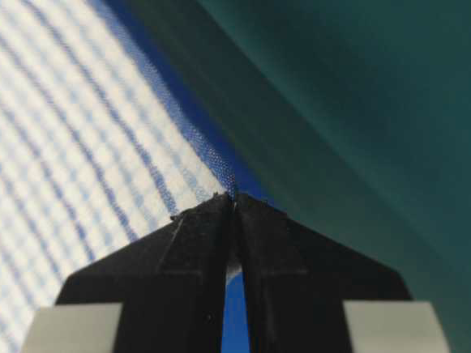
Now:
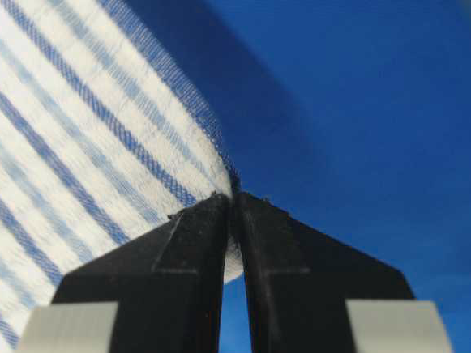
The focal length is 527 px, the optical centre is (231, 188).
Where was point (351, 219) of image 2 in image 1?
out of view
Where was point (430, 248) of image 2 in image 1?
out of view
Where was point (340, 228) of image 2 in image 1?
out of view
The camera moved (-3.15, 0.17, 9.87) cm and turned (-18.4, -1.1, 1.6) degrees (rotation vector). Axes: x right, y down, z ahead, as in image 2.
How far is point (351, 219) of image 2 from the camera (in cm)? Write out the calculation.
In image 1: out of view, so can't triangulate
Depth ≈ 20.8 cm
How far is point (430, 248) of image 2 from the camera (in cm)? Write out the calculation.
In image 1: out of view, so can't triangulate
Depth ≈ 20.8 cm
